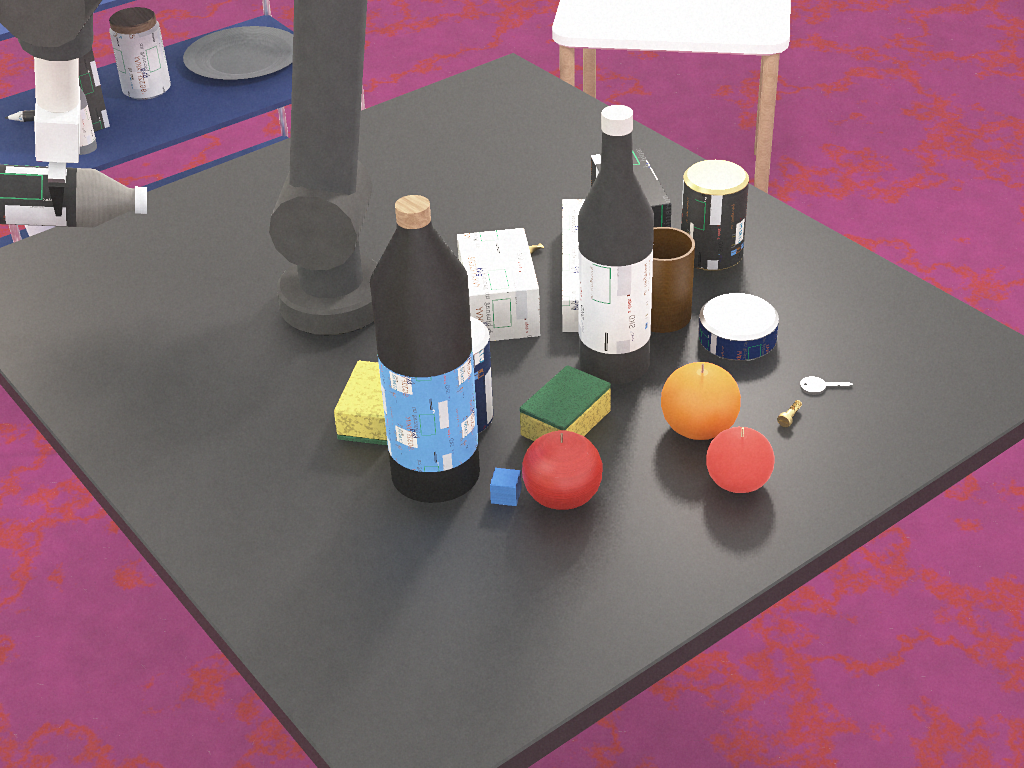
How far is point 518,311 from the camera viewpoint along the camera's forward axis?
162.6cm

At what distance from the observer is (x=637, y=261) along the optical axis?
4.893 feet

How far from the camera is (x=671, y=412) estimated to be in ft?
4.845

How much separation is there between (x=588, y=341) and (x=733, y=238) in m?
0.261

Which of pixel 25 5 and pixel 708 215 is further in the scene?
pixel 708 215

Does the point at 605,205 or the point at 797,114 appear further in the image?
the point at 797,114

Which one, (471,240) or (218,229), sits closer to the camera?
(471,240)

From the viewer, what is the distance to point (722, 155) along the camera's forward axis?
3306 millimetres

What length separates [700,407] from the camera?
57.45 inches

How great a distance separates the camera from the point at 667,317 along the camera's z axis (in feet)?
5.369

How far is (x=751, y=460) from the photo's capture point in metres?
1.406

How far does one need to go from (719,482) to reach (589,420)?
0.158 meters

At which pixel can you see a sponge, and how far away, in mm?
(362, 407), 1504 mm

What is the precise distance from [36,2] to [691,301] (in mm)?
742

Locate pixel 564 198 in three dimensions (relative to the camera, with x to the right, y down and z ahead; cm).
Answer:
(6.6, -23.3, 187.5)

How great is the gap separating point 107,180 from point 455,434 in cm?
53.8

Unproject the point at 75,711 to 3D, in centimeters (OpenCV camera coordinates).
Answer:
(-62.6, 47.0, 214.5)

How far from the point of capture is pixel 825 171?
10.627 ft
